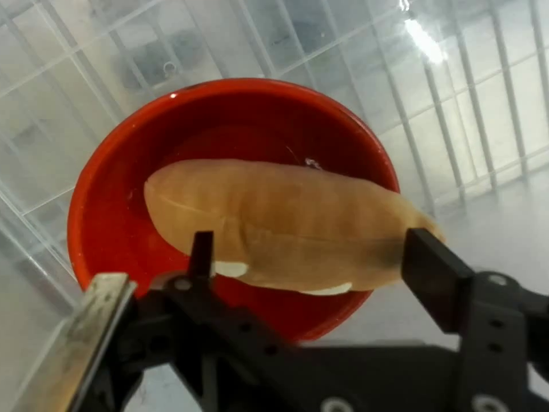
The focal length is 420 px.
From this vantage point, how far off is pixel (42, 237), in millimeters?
249 millimeters
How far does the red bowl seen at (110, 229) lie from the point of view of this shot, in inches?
9 inches
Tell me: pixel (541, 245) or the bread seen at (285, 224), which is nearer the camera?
the bread seen at (285, 224)
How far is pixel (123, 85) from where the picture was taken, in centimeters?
22 centimeters
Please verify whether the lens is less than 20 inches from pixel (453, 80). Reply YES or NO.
YES
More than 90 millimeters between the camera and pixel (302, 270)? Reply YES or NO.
YES
